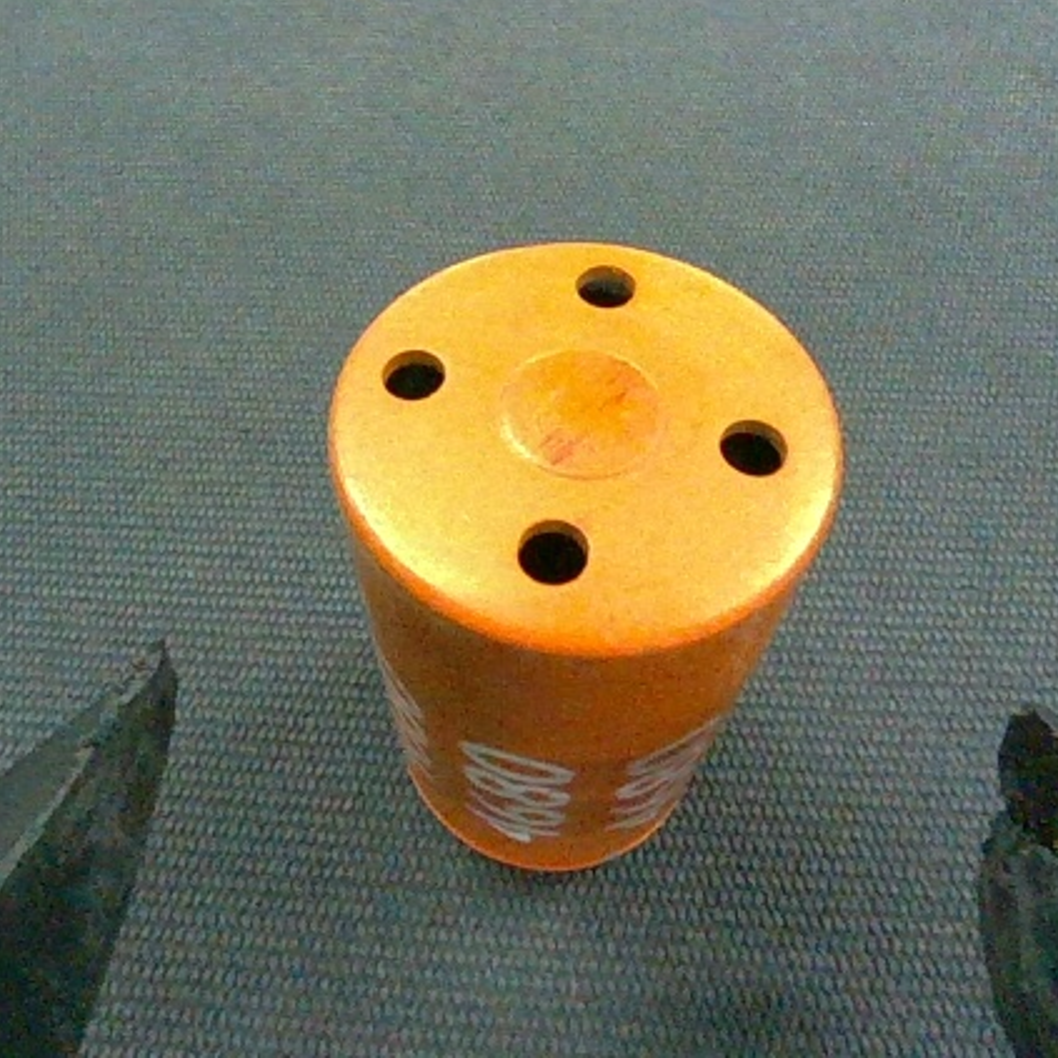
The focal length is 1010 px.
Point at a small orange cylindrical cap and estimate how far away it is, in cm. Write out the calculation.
Pixel: (586, 549)
Endpoints: (331, 418), (760, 652)
Size in pixels = √((760 − 331)² + (652 − 418)²) = 489 px
Physical size ≈ 4.2 cm
Depth = focal length × physical size ÷ size in pixels = 1010 × 4.2 ÷ 489 = 8.7 cm
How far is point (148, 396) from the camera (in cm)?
19.3
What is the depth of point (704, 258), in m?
0.21
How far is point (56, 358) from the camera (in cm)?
20.0
